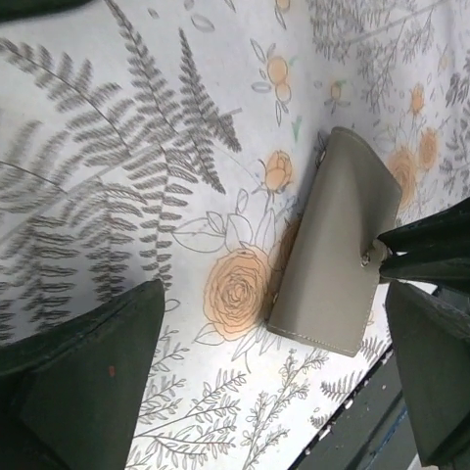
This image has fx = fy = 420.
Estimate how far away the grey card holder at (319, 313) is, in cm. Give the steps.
Real size ≈ 10.6 cm
Edge pixels: (310, 345), (370, 147)
Size in pixels = √((370 − 310)² + (345 − 147)²) = 207 px
Distance = focal length × real size / size in pixels = 420 × 10.6 / 207 = 21.5 cm
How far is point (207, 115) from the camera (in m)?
0.161
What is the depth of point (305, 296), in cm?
19.6
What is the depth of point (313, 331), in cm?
20.3
